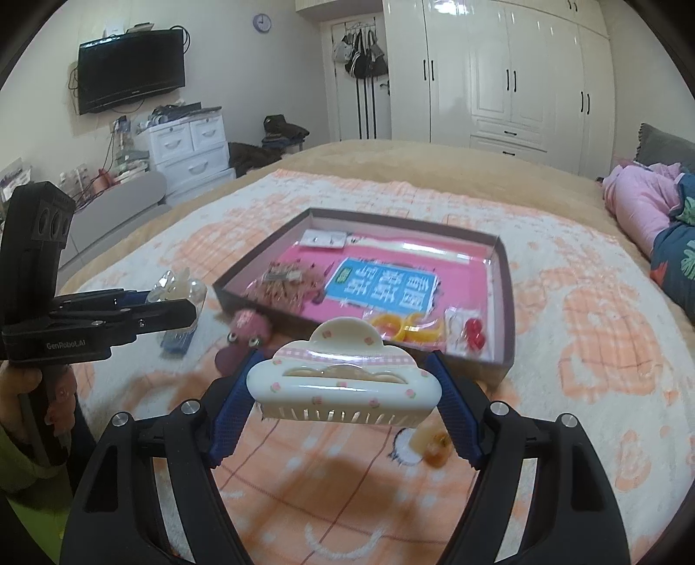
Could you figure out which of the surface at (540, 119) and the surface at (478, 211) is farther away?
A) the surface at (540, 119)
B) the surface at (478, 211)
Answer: A
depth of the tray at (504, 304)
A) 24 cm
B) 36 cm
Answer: A
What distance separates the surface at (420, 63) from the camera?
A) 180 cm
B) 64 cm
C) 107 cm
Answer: A
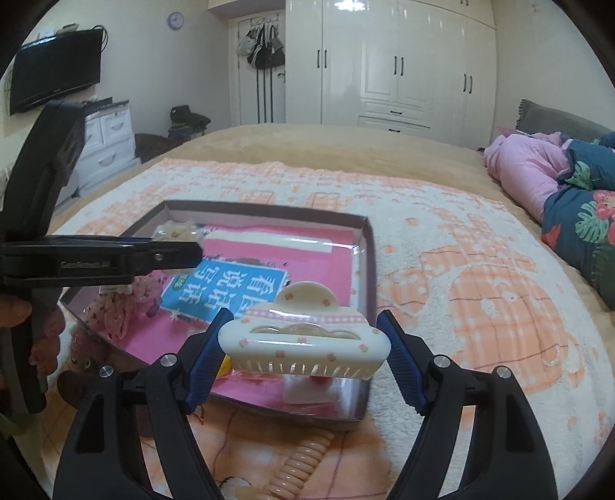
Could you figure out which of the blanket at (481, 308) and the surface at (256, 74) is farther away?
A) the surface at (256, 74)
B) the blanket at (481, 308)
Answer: A
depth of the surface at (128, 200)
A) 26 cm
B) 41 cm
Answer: B
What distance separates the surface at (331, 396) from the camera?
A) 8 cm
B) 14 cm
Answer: B
